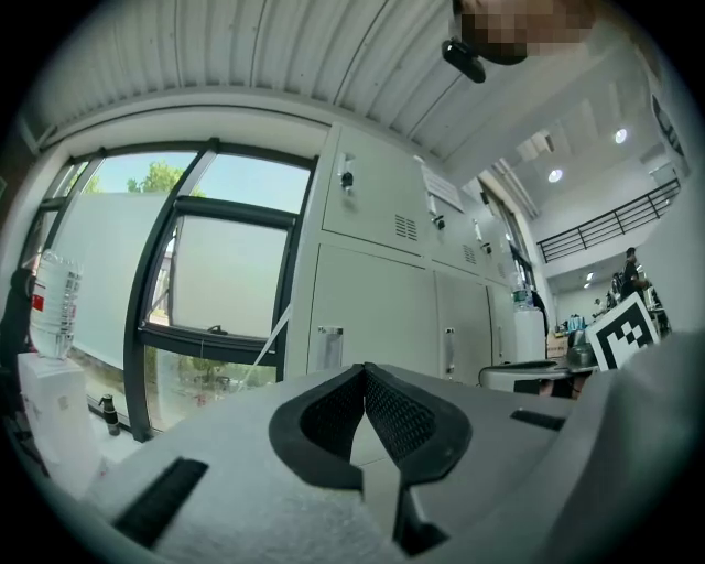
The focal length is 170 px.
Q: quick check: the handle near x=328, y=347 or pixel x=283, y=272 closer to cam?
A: handle near x=328, y=347
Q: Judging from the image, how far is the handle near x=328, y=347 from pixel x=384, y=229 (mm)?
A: 273
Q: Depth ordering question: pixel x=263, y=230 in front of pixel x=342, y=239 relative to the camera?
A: no
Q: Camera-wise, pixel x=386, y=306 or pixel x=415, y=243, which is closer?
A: pixel x=386, y=306
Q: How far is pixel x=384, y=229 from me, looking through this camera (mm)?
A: 365
